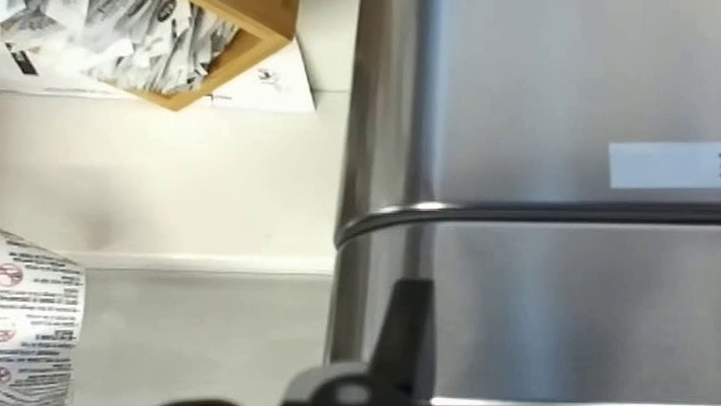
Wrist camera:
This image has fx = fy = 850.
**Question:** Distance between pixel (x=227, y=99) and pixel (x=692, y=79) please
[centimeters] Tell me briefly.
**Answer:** About 33.0 cm, straight-line.

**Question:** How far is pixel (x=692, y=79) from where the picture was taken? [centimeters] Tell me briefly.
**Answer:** 20.4 cm, roughly.

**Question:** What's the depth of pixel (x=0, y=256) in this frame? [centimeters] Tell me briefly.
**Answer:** Roughly 41.8 cm from the viewpoint.

